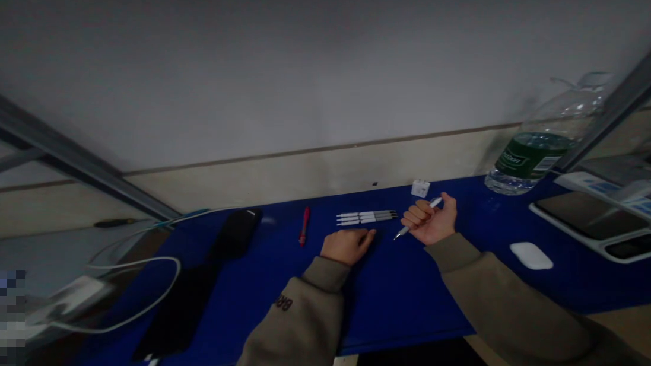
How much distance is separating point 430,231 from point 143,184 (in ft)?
2.16

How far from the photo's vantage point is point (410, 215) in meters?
0.35

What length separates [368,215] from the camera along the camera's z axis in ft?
1.50

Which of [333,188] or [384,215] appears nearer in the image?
[384,215]

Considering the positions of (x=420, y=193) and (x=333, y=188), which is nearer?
(x=420, y=193)

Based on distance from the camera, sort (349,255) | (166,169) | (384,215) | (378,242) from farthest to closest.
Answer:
1. (166,169)
2. (384,215)
3. (378,242)
4. (349,255)

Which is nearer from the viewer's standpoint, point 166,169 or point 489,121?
point 489,121

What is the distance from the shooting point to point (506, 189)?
1.408 ft

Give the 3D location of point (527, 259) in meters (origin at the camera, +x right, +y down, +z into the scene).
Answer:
(0.354, 0.179, 0.284)

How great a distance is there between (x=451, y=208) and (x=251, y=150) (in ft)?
1.42

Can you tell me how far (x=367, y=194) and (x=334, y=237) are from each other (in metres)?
0.24

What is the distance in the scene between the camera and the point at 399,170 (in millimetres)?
508

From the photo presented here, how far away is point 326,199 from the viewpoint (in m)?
0.56

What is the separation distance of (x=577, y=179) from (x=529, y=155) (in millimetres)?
174

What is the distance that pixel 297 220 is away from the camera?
50.1 centimetres

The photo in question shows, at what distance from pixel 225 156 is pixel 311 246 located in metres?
0.32

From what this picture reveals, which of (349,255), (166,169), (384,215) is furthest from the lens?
(166,169)

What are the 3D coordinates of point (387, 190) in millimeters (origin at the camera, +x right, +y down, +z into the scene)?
(193, 33, 571)

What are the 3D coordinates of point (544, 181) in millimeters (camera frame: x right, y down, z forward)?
(620, -7, 457)

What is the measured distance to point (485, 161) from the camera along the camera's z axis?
48.0 cm

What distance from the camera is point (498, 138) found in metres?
0.41

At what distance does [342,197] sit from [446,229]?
1.002 ft

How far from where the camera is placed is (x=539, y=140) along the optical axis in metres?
0.36
